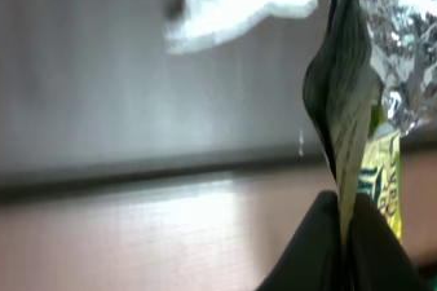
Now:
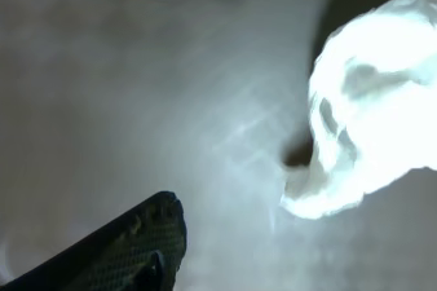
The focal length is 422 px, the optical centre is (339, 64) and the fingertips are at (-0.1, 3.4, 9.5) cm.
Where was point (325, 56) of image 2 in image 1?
out of view
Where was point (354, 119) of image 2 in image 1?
out of view
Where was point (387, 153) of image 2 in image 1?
out of view
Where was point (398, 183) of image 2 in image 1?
[256, 29]
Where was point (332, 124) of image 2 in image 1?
out of view
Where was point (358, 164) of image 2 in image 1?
[218, 0]
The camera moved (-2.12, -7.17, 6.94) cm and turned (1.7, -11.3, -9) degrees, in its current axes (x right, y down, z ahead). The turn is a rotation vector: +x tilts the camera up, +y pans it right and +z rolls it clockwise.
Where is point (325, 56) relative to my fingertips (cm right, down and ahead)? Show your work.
Same point in image 1: out of view, so can't triangulate
Depth by eye ≈ 15.0 cm
Right of the camera = (x - centre x) · depth / focal length = (325 - 339) · 15.0 / 422 = -0.5 cm
Down from the camera = (y - centre y) · depth / focal length = (56 - 64) · 15.0 / 422 = -0.3 cm
Offset = (right, down, depth) - fingertips = (-0.5, -0.3, 15.0) - (-0.1, 3.4, 9.5) = (-0.4, -3.7, 5.5) cm
Is that point where the fingertips would close? no
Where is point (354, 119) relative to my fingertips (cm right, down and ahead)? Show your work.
Same point in image 1: out of view, so can't triangulate
Depth by eye ≈ 14.5 cm
Right of the camera = (x - centre x) · depth / focal length = (354 - 339) · 14.5 / 422 = 0.5 cm
Down from the camera = (y - centre y) · depth / focal length = (119 - 64) · 14.5 / 422 = 1.9 cm
Offset = (right, down, depth) - fingertips = (0.5, 1.9, 14.5) - (-0.1, 3.4, 9.5) = (0.6, -1.5, 5.0) cm
Is that point where the fingertips would close? no
